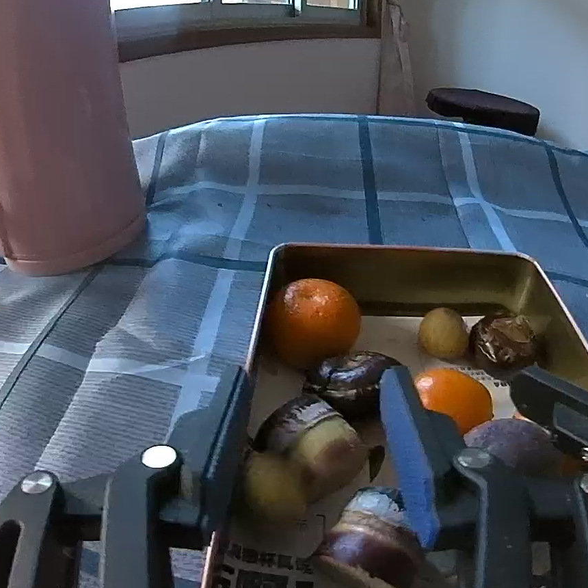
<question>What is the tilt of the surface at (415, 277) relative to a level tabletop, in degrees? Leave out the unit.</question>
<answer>88</answer>
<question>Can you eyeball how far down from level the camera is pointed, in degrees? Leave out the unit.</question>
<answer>37</answer>
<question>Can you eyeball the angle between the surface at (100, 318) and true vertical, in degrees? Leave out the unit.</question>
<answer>90</answer>
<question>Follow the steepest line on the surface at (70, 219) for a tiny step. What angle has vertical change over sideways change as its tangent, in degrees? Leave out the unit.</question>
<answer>79</answer>
